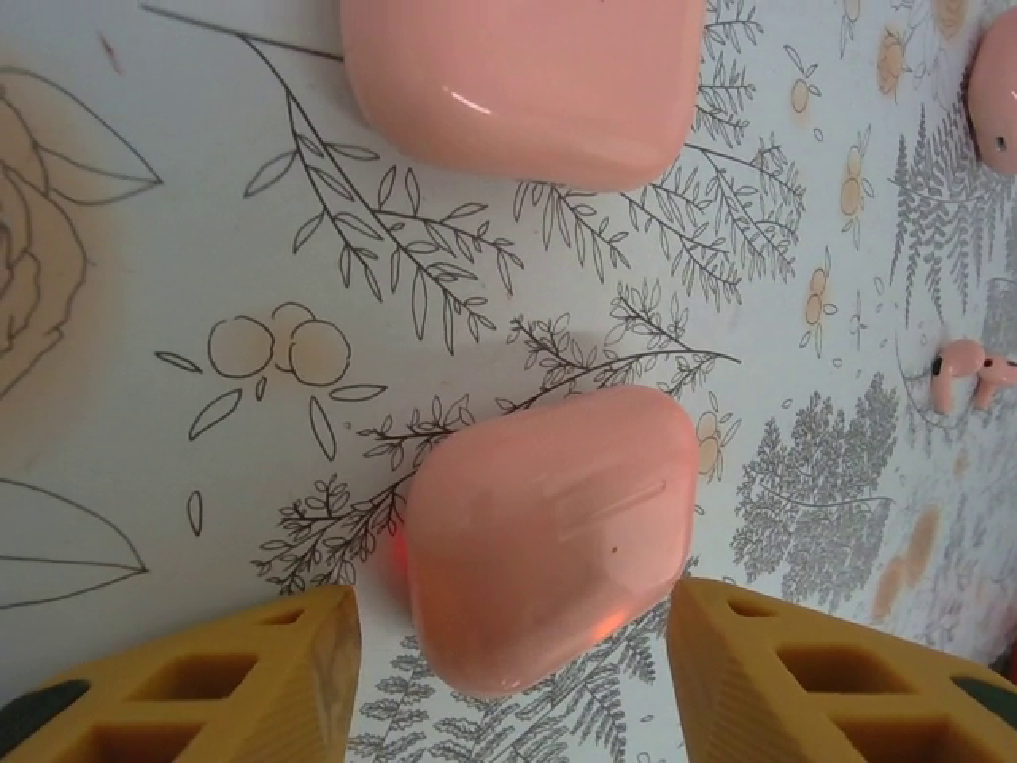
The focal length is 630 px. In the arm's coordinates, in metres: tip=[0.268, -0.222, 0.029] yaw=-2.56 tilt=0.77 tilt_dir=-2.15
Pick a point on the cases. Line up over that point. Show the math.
Cases: at (549, 533)
Spot straight below the gripper: (514, 614)
Error right in the image ≈ 0.005 m
Error up in the image ≈ 0.013 m
Image right, in the arm's axes = (cos(yaw), sin(yaw)) = (cos(-2.56), sin(-2.56)) = (-0.836, -0.549)
Image up, in the arm's axes = (-sin(yaw), cos(yaw)) = (0.549, -0.836)
Move = error right * image right + error up * image up = 0.005 * (-0.836, -0.549) + 0.013 * (0.549, -0.836) = (0.003, -0.014) m
Goal = tip + move = (0.268, -0.222) + (0.003, -0.014) = (0.271, -0.236) m
Length of the move = sqrt(0.003^2 + (-0.014)^2) = 0.014 m
Lined up before the move (within 0.02 m)? 0.014 < 0.02, so yes
